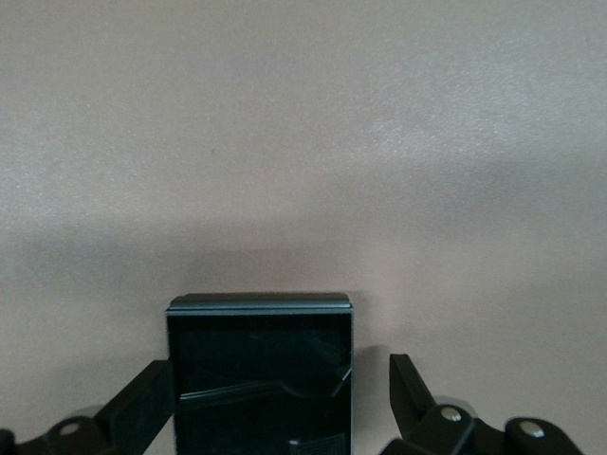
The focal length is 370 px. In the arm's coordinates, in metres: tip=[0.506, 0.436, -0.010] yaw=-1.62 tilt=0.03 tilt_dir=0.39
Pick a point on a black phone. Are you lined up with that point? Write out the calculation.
Black phone: at (261, 374)
Where the gripper would land: (281, 362)
Offset right in the picture ≈ -0.006 m
Offset up in the picture ≈ 0.008 m, ignoring height (the point only appears below the landing spot because of the viewpoint)
Picture right, in the arm's axes = (cos(yaw), sin(yaw)) = (cos(-1.62), sin(-1.62)) = (-0.049, -0.999)
Picture up, in the arm's axes = (-sin(yaw), cos(yaw)) = (0.999, -0.049)
Move = offset right * picture right + offset up * picture up = -0.006 * (-0.049, -0.999) + 0.008 * (0.999, -0.049) = (0.008, 0.006) m
Goal = tip + move = (0.506, 0.436) + (0.008, 0.006) = (0.514, 0.442) m
Length of the move = sqrt(0.008^2 + 0.006^2) = 0.010 m
Lined up (within 0.02 m)? 0.010 < 0.02, so yes
